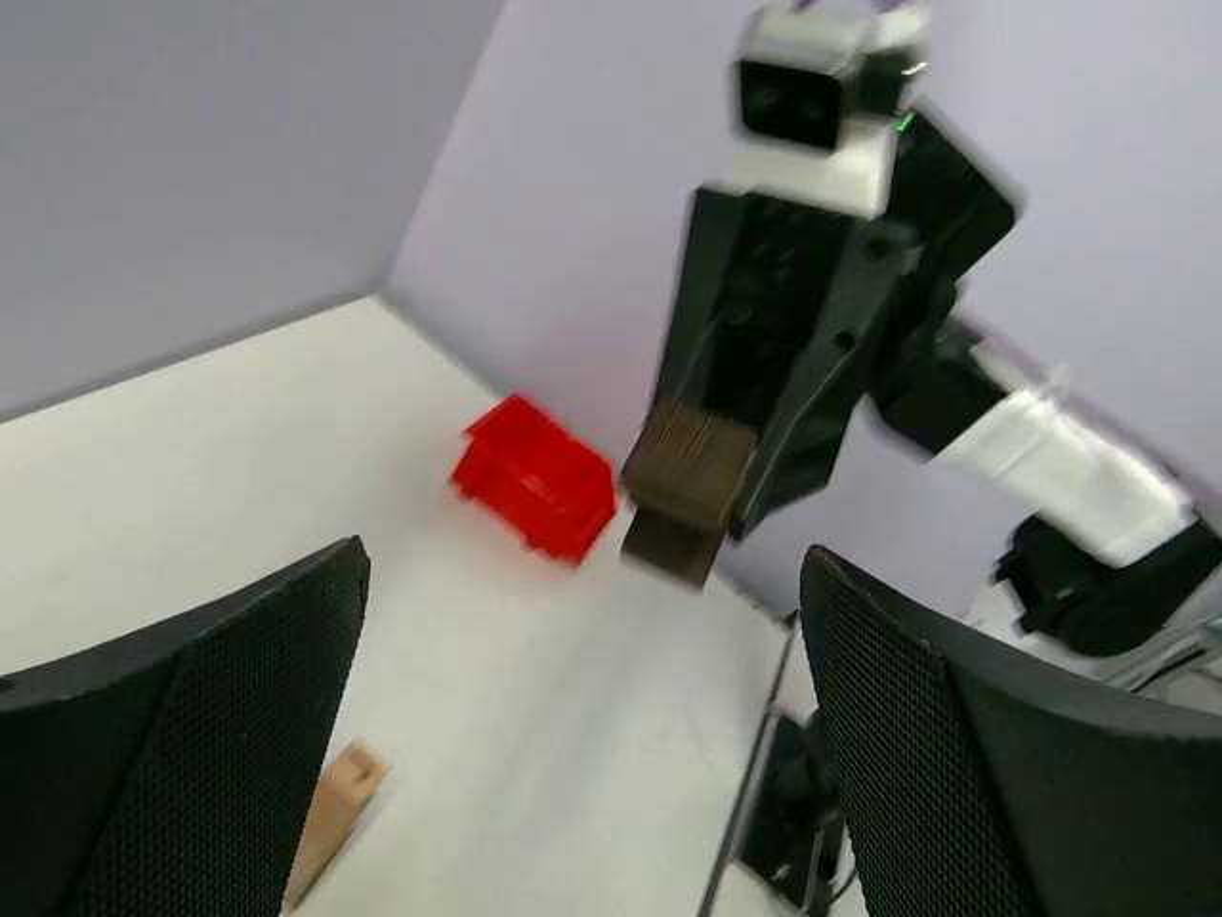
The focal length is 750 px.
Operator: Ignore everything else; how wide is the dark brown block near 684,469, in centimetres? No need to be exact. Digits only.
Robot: 3
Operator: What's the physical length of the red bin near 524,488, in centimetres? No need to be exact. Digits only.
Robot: 19
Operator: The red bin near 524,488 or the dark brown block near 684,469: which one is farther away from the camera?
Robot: red bin
